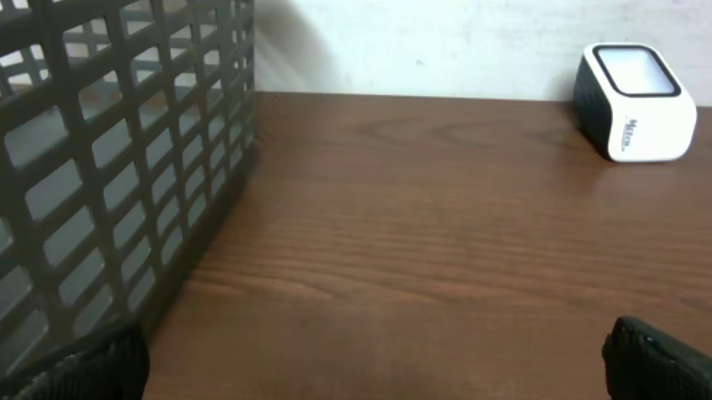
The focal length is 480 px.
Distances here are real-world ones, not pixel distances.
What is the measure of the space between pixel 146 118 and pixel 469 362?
0.228m

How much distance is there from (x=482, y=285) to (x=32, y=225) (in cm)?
26.7

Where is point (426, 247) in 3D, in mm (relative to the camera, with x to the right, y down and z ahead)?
(55, 37, 370)

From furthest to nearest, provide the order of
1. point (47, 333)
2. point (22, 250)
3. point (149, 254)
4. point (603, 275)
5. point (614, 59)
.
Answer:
point (614, 59) → point (603, 275) → point (149, 254) → point (47, 333) → point (22, 250)

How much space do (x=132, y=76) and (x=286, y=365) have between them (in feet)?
0.590

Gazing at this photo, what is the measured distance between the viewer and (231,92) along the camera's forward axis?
0.356 metres

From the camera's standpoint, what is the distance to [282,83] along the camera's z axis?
0.618 metres

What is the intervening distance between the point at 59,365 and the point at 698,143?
611mm

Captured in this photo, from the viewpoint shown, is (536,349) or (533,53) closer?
(536,349)

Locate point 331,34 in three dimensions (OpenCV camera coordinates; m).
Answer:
(-0.029, -0.204, 0.575)

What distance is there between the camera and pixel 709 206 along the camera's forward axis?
1.342ft

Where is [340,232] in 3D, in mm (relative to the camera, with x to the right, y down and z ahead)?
(-12, 26, 386)

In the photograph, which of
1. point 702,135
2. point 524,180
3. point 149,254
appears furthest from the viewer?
point 702,135

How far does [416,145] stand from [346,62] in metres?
0.164

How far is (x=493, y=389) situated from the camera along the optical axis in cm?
27.1

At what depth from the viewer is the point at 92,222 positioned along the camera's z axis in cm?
21.5

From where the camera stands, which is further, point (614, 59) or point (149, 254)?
point (614, 59)

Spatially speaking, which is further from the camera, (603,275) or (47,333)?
(603,275)

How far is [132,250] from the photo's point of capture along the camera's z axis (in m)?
0.250

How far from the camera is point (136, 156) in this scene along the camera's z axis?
0.788ft

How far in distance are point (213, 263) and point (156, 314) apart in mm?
62

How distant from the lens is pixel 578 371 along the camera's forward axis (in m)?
0.278

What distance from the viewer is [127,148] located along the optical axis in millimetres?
230
